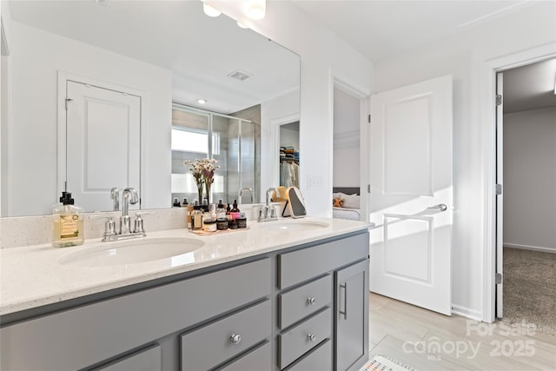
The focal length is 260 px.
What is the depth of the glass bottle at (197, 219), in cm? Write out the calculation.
Opposite edges: (196, 205), (196, 230)
Actual size ~ 11.9 cm
Apparent size = 230 - 205 = 25 px
Depth = focal length * actual size / apparent size = 260 * 11.9 / 25 = 123.8 cm
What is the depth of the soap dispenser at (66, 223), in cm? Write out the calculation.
Opposite edges: (67, 191), (67, 247)
Actual size ~ 20.3 cm
Apparent size = 247 - 191 = 56 px
Depth = focal length * actual size / apparent size = 260 * 20.3 / 56 = 94.2 cm
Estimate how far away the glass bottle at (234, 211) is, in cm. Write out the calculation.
Opposite edges: (234, 200), (238, 219)
Actual size ~ 10.2 cm
Apparent size = sqrt((238 - 234)**2 + (219 - 200)**2) = 19 px
Depth = focal length * actual size / apparent size = 260 * 10.2 / 19 = 139.6 cm
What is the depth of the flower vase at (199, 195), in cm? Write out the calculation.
Opposite edges: (199, 183), (200, 204)
Actual size ~ 11.5 cm
Apparent size = sqrt((200 - 199)**2 + (204 - 183)**2) = 21 px
Depth = focal length * actual size / apparent size = 260 * 11.5 / 21 = 142.4 cm
